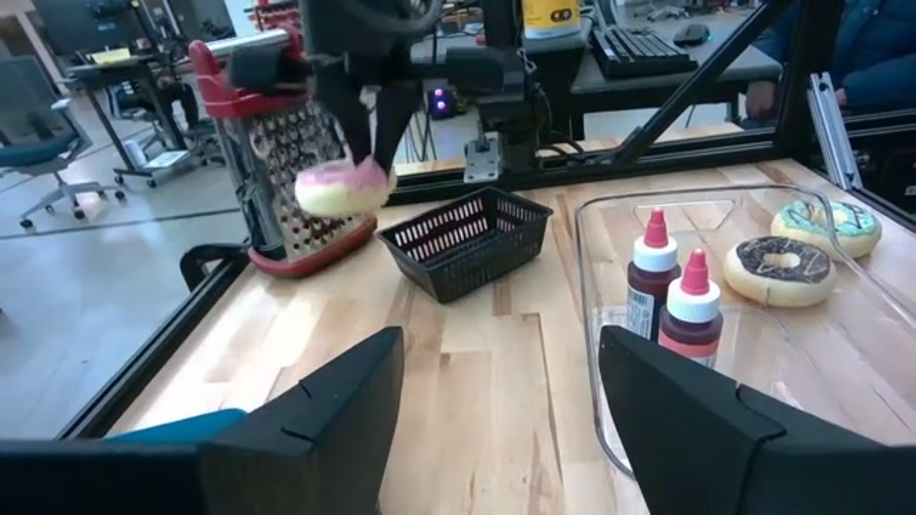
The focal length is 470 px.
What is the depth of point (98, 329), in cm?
218.1
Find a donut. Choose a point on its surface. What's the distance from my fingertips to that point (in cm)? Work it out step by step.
Where the fingertips would meet: at (505, 342), depth ≈ 11.0 cm
Donut: at (341, 188), depth ≈ 31.7 cm
Forward = object depth - fingertip depth = 31.7 - 11.0 = 20.7 cm
Right of the fingertips ≈ -9.3 cm
Down from the fingertips ≈ -6.9 cm
Straight-line distance = √(forward² + right² + down²) = √(20.7² + (-9.3)² + (-6.9)²) = 23.7 cm
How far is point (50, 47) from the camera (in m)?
3.39
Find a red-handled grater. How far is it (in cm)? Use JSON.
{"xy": [274, 159], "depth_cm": 48.6}
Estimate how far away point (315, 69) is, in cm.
30.5
